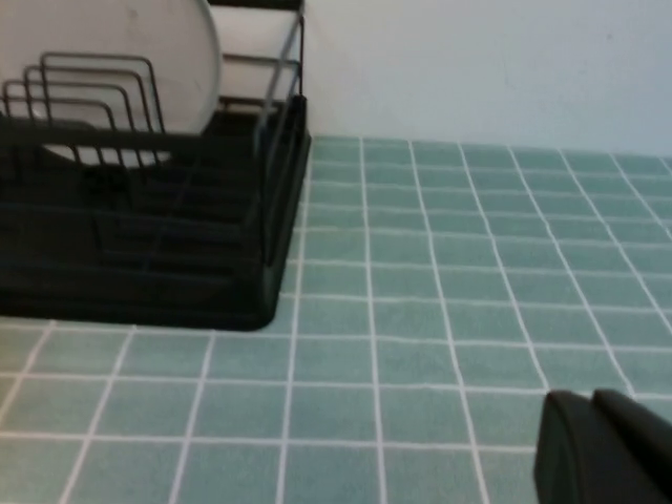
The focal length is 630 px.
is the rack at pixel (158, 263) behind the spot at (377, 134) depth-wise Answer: No
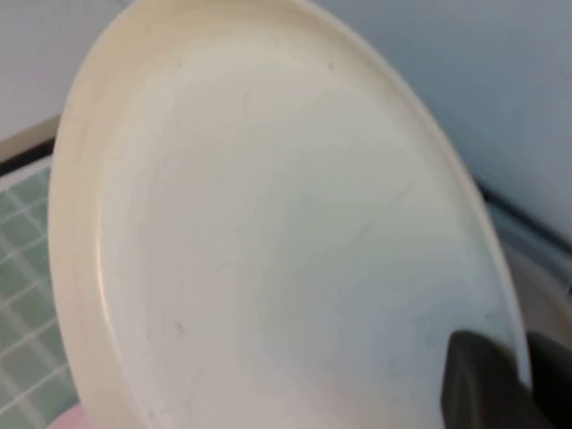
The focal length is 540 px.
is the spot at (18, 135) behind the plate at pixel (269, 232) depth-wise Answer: Yes
